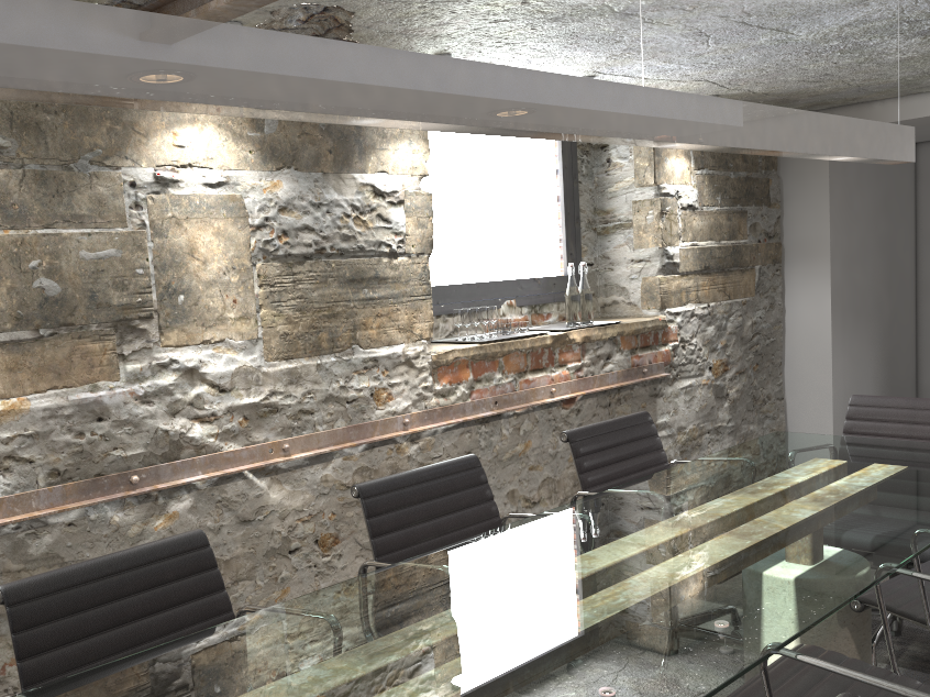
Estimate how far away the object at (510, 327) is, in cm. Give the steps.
Opposite edges: (486, 326), (529, 324)
True size ~ 18.9 cm
Apparent size = sqrt((529 - 486)**2 + (326 - 324)**2) = 43 px
Focal length ~ 970 px
Depth = focal length * true size / apparent size = 970 * 18.9 / 43 = 426.3 cm
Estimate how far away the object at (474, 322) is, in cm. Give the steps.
Opposite edges: (453, 329), (501, 330)
True size ~ 20.4 cm
Apparent size = sqrt((501 - 453)**2 + (330 - 329)**2) = 48 px
Depth = focal length * true size / apparent size = 970 * 20.4 / 48 = 412.2 cm
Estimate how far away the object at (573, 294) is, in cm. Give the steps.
Opposite edges: (570, 262), (574, 325)
True size ~ 29.4 cm
Apparent size = sqrt((574 - 570)**2 + (325 - 262)**2) = 63 px
Depth = focal length * true size / apparent size = 970 * 29.4 / 63 = 452.7 cm
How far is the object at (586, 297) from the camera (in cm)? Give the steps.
Opposite edges: (584, 261), (587, 325)
True size ~ 30.3 cm
Apparent size = sqrt((587 - 584)**2 + (325 - 261)**2) = 64 px
Depth = focal length * true size / apparent size = 970 * 30.3 / 64 = 459.2 cm
